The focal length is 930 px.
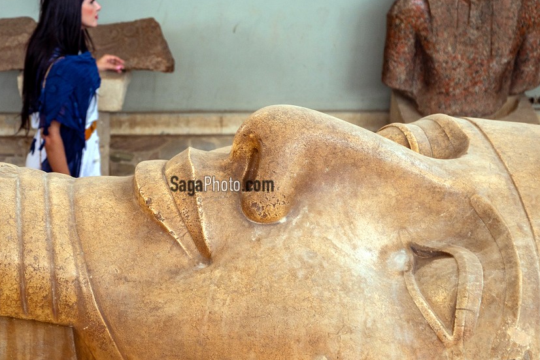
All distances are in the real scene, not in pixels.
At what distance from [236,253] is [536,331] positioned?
2.11ft

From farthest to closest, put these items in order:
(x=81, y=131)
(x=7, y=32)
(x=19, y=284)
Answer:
(x=7, y=32) > (x=81, y=131) > (x=19, y=284)

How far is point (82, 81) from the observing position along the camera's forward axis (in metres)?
4.24

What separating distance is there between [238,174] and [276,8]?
424 cm

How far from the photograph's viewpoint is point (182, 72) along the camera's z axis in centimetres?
633

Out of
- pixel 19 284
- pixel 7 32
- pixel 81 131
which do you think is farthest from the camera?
pixel 7 32

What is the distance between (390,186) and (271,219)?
0.93ft

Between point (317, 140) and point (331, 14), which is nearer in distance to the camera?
point (317, 140)

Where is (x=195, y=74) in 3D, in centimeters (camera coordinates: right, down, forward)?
(-51, -72, 635)

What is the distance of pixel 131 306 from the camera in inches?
79.9

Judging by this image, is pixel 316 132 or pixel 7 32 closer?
pixel 316 132

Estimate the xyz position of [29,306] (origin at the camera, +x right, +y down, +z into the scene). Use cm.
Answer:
(-53, 28, 204)

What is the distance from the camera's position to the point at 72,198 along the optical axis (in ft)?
7.16

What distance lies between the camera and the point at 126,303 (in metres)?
2.03

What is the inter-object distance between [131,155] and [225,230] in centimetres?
415

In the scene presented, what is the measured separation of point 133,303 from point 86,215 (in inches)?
9.9

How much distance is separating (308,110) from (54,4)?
8.02ft

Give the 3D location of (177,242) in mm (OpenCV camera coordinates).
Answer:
(-209, 141, 2095)

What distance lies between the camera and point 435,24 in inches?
232

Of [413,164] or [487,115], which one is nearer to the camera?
[413,164]

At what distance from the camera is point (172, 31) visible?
245 inches

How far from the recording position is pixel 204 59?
20.8 feet

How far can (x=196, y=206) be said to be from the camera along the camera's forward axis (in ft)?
6.94
